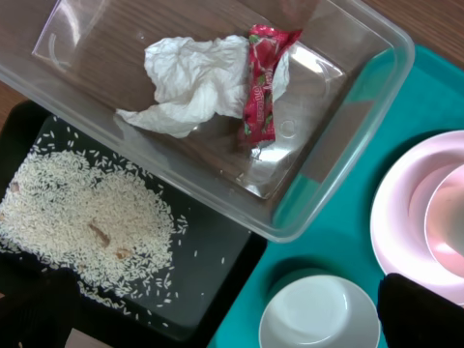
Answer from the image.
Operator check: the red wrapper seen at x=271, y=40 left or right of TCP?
right
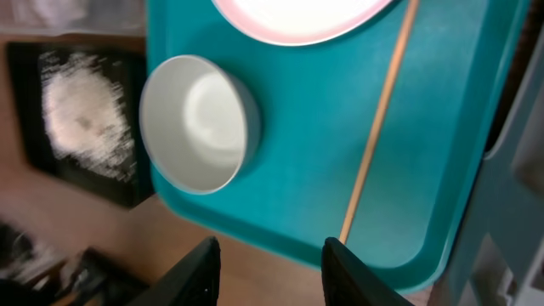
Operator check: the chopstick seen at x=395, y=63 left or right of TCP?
right
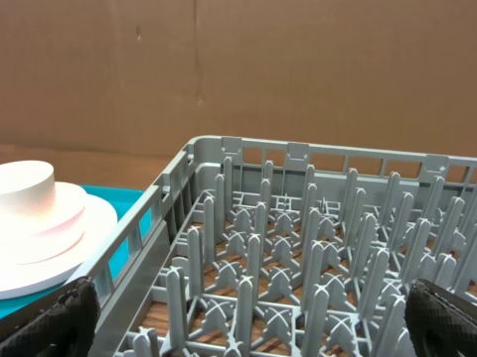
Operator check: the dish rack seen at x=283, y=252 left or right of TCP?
right
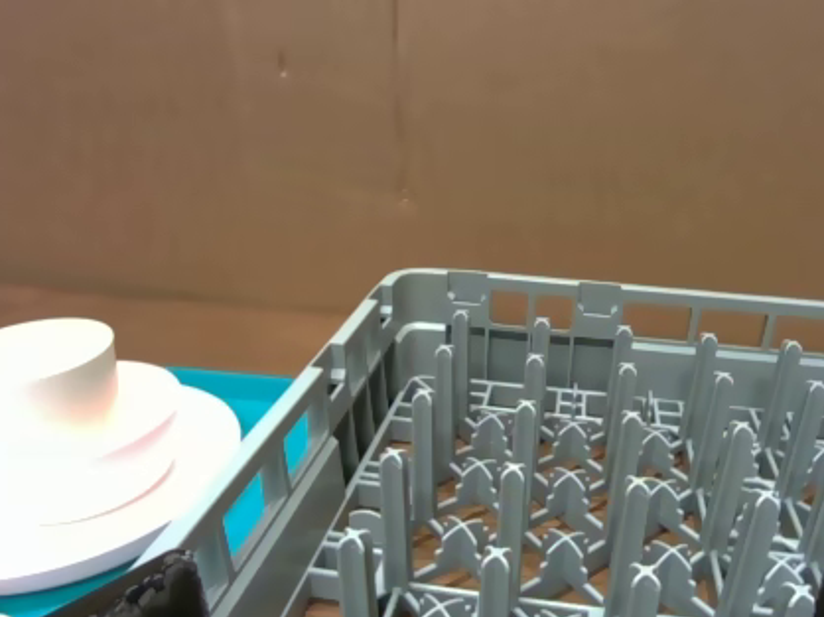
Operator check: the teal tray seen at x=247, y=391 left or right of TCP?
left
